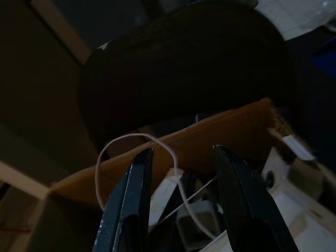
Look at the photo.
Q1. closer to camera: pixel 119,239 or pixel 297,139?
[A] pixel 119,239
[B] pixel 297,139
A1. [A] pixel 119,239

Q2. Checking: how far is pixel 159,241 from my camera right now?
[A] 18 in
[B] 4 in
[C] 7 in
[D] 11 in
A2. [D] 11 in

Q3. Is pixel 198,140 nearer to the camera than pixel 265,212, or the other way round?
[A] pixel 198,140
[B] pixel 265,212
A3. [B] pixel 265,212

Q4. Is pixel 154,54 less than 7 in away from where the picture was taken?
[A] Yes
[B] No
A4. [B] No

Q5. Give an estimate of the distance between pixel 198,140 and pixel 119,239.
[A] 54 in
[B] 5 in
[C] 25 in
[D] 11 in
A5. [D] 11 in

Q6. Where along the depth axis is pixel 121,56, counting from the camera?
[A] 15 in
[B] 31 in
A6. [A] 15 in

